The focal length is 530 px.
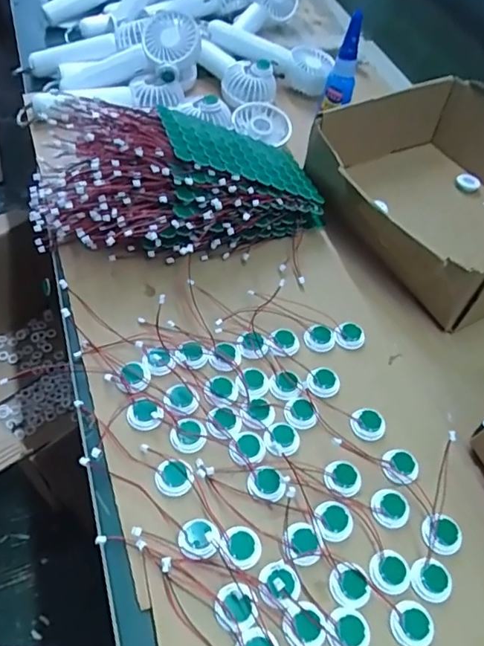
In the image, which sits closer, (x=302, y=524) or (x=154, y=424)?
(x=302, y=524)

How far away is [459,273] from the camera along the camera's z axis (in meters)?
0.373

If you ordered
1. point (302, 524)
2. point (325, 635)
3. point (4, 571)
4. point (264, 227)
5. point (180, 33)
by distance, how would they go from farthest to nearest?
point (4, 571), point (180, 33), point (264, 227), point (302, 524), point (325, 635)

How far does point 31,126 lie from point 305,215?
280mm

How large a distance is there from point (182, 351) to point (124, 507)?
112 millimetres

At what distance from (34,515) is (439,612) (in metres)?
0.870

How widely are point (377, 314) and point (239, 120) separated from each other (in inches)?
9.82

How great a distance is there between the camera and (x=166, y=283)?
1.355 feet

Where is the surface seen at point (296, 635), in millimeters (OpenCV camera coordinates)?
(28, 162, 272)

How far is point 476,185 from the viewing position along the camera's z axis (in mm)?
518

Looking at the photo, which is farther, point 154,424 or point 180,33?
point 180,33

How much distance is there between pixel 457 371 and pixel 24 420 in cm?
93.7

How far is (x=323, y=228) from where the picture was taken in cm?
47.6

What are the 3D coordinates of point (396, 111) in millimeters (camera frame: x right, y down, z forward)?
(147, -201, 510)

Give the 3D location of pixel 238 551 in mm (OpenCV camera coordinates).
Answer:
(-2, 127, 293)

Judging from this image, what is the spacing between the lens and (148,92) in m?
0.539

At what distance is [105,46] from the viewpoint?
55.8 cm

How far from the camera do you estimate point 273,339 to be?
38.9 centimetres

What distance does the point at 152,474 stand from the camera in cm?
31.8

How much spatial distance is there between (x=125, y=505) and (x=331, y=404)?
5.99 inches

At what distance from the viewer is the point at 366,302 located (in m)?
0.434

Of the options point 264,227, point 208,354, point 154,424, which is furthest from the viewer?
point 264,227
